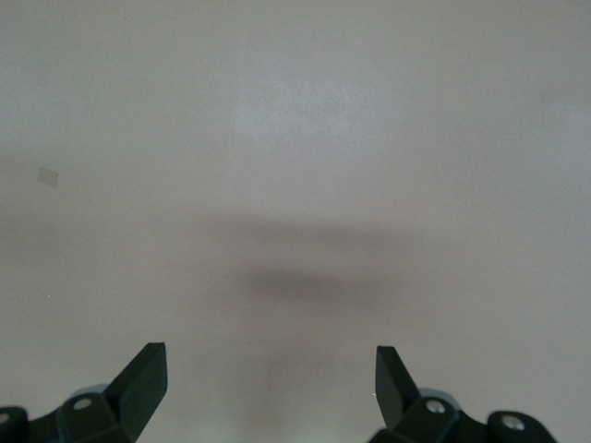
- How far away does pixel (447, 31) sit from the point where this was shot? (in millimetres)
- 498 millimetres, roughly.
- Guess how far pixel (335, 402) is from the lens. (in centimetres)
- Its depth is about 59.9 centimetres.
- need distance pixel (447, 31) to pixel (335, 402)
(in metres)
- Roughly 0.600 metres in a straight line.
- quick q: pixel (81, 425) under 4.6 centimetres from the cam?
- Nope
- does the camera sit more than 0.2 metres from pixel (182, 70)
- Yep
